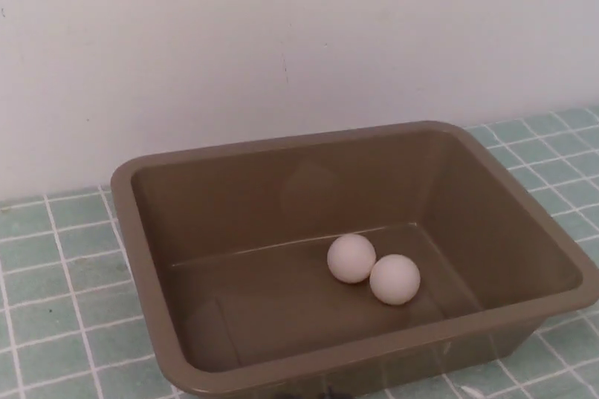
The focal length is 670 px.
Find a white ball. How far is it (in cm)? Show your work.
Pixel: (351, 253)
Opposite edges: (340, 280), (361, 235)
Span in pixels = √((361 − 340)² + (280 − 235)²) = 50 px
Real span ≈ 4.1 cm
Depth = focal length × real span ÷ span in pixels = 670 × 4.1 ÷ 50 = 54.9 cm
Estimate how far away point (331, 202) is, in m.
0.57
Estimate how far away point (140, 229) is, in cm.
44.2
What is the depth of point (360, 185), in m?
0.58
